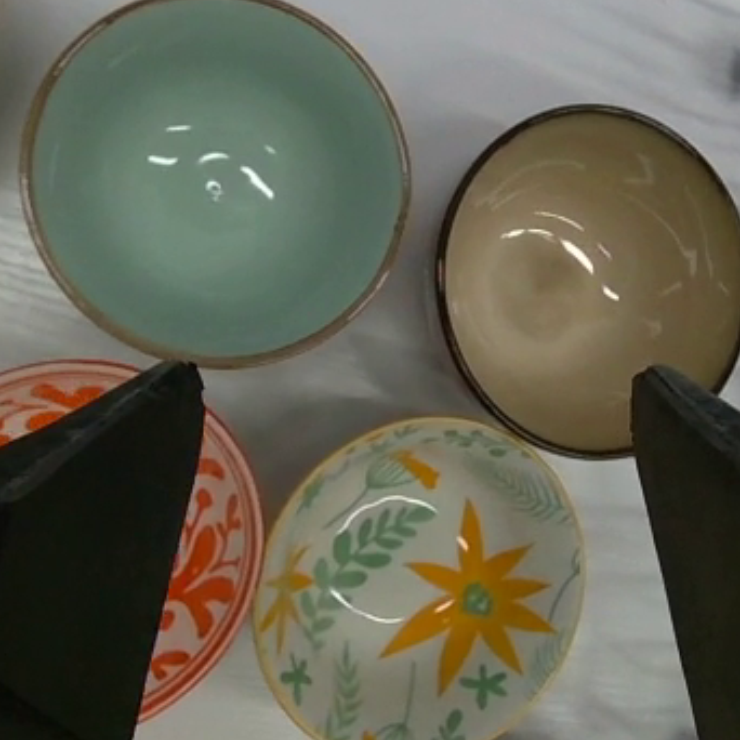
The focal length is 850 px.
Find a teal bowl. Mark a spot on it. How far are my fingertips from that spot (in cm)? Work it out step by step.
Where the fingertips would meet: at (418, 381), depth ≈ 14.9 cm
Teal bowl: at (213, 174), depth ≈ 30.9 cm
Forward = object depth - fingertip depth = 30.9 - 14.9 = 16.0 cm
Right of the fingertips ≈ -8.2 cm
Down from the fingertips ≈ -5.8 cm
Total distance = √(forward² + right² + down²) = √(16.0² + (-8.2)² + (-5.8)²) = 18.9 cm
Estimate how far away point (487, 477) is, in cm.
32.6
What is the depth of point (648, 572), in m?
0.38
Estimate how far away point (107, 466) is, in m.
0.11
